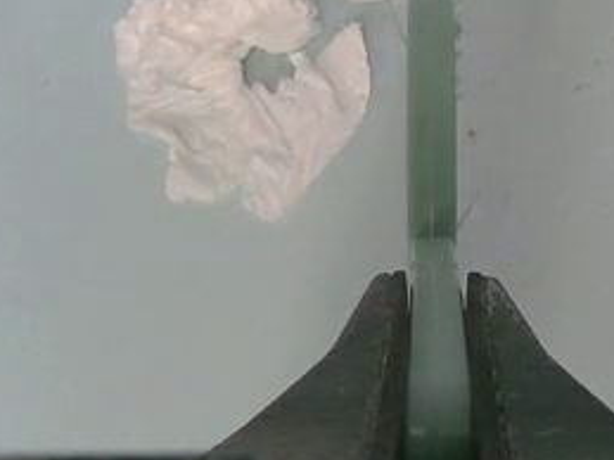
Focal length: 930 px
Check: the spot at (567, 307) nearer than 19 centimetres to camera?

No

Range to the spot at (316, 124) in cm? A rough figure will do. Spell it out.

Forty-nine centimetres

Using depth, how far is the spot at (558, 169) from the spot at (91, 157) in cm? A rough figure will do. Spell it out.

Twenty-six centimetres

the camera and the spot at (91, 157) more than 100 centimetres apart?

No

Which is nearer in depth, the spot at (261, 29) or the spot at (558, 169)?

The spot at (558, 169)

